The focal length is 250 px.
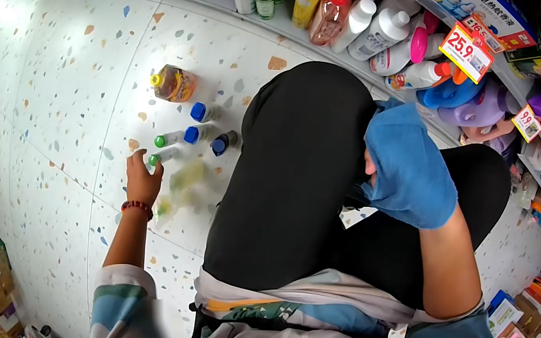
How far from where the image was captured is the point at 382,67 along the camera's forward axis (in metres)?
0.545

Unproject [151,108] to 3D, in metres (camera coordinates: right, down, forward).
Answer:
(-0.395, -0.197, 0.733)

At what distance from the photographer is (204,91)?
72.0 centimetres

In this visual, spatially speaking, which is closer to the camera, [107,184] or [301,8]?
[301,8]

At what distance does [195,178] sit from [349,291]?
1.844 feet

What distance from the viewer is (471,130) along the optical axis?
1.881 feet

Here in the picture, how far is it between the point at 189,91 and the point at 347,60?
0.472 m

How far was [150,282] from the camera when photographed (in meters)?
0.343

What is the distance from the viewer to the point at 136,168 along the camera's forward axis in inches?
19.26

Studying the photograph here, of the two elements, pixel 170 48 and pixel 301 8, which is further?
pixel 170 48

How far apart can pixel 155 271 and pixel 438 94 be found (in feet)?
3.867

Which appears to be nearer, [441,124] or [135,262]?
[135,262]

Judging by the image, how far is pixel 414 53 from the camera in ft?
1.302

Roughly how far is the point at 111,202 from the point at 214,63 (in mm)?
644

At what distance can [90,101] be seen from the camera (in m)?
0.715

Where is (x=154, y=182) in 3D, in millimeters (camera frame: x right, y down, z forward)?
(-253, 32, 494)

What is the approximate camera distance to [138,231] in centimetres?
39.6

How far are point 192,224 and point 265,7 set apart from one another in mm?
721

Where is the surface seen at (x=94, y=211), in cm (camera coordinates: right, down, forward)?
(-72.0, 18.5, 80.8)

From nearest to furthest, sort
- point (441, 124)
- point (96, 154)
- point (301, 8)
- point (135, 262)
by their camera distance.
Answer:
point (135, 262)
point (301, 8)
point (441, 124)
point (96, 154)

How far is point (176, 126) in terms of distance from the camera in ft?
2.441

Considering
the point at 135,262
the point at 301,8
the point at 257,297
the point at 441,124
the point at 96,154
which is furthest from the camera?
the point at 96,154

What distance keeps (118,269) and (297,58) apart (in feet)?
2.327
